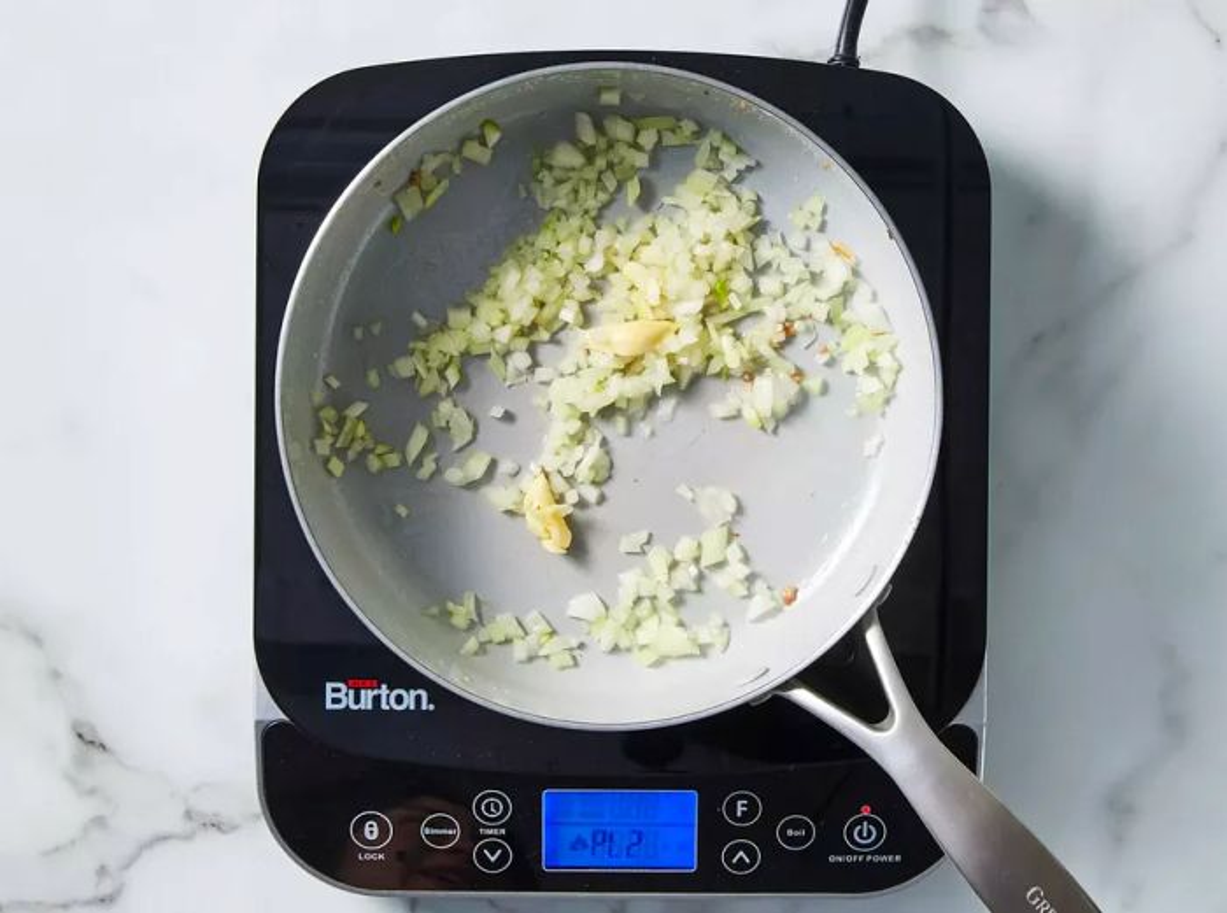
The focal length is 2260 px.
So which is larger, the cooktop control panel near (591, 828) or else the digital timer display near (619, 829)? Answer: The cooktop control panel.
how wide would u say the pan rim near (884, 565) is Answer: 26.4 centimetres.
What does the induction cooktop near (668, 780) measure across? Answer: 33.1 centimetres.
With the gripper opened to 40 centimetres, will the stainless steel frying pan near (775, 477) fit between the fingers? Write 1 for yes and 0 for no. Answer: 1
Can you estimate how far the stainless steel frying pan near (775, 477) is from the pan rim near (884, 565)? Answer: 6.4 centimetres.
Estimate the real-world distance between the cooktop control panel near (591, 828) and the induction cooktop near (668, 780). Answer: 3.9 centimetres.
